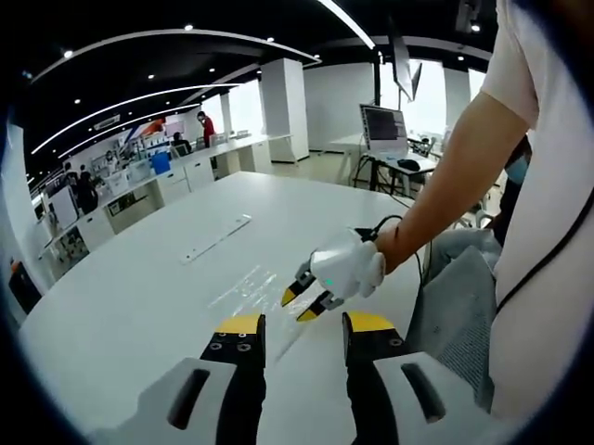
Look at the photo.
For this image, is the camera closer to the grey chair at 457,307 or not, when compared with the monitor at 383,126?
Yes.
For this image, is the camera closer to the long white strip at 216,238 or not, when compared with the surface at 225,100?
Yes.
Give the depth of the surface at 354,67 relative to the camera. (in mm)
3328 mm, roughly.
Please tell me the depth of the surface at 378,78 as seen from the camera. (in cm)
Depth: 74.3 cm.
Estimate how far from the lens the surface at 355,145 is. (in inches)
Roughly 83.0 in.
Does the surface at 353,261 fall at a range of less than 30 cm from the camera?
Yes.
